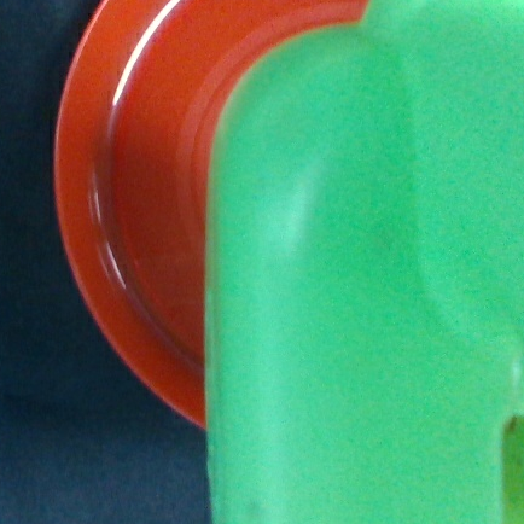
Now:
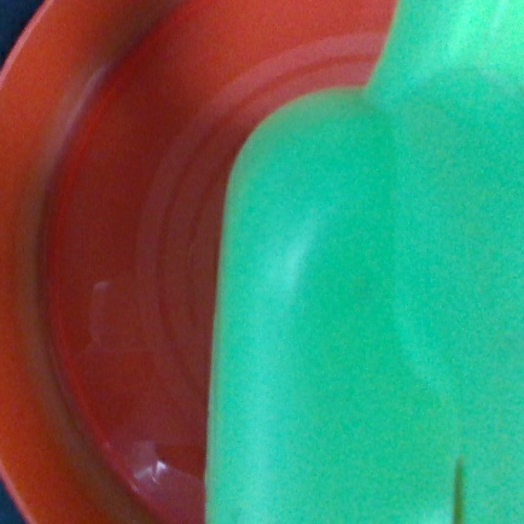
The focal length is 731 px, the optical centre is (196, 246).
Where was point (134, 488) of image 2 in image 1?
[181, 331]
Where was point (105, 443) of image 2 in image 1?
[160, 300]
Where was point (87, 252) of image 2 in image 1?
[142, 166]
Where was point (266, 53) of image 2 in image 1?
[265, 20]
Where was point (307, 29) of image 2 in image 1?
[294, 2]
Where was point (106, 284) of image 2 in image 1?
[157, 188]
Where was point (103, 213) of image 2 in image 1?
[152, 138]
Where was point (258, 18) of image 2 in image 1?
out of view
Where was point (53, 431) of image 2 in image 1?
[124, 290]
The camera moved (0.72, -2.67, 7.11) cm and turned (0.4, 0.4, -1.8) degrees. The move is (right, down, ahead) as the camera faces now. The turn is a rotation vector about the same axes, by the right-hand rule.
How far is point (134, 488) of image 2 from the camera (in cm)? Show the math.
In image 1: (181, 331)
Lens distortion: small
Corrected for the turn = (181, 331) rotated by (-0.4, -0.4, 1.8) degrees = (173, 336)
Shift in y = 336 - 488 = -152 px
Pixels from centre = 336 - 246 = 90 px
Depth = (focal length * move down - pixels from centre * move ahead) / shift = (731 * (-2.67) - 90 * 7.11) / (-152) = (-1951.77 - 639.9) / (-152) = -2591.67 / (-152) = 17.1 cm
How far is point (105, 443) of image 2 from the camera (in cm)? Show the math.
In image 1: (160, 300)
Lens distortion: small
Corrected for the turn = (160, 300) rotated by (-0.4, -0.4, 1.8) degrees = (153, 304)
Shift in y = 304 - 443 = -139 px
Pixels from centre = 304 - 246 = 58 px
Depth = (focal length * move down - pixels from centre * move ahead) / shift = (731 * (-2.67) - 58 * 7.11) / (-139) = (-1951.77 - 412.38) / (-139) = -2364.15 / (-139) = 17.0 cm
